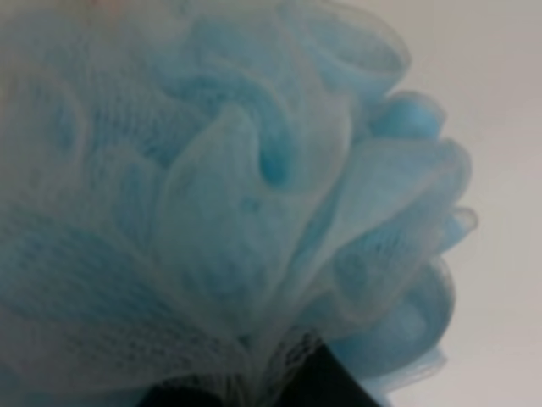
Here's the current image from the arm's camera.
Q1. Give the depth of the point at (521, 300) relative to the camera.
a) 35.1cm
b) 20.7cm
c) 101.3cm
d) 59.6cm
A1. a)

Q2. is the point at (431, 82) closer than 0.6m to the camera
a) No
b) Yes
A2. b)

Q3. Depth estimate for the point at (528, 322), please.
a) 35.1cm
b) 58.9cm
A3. a)

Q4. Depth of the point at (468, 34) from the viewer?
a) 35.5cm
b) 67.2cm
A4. a)

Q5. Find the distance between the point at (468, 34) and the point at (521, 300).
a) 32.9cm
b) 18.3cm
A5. b)

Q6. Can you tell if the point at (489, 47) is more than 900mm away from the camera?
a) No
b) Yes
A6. a)

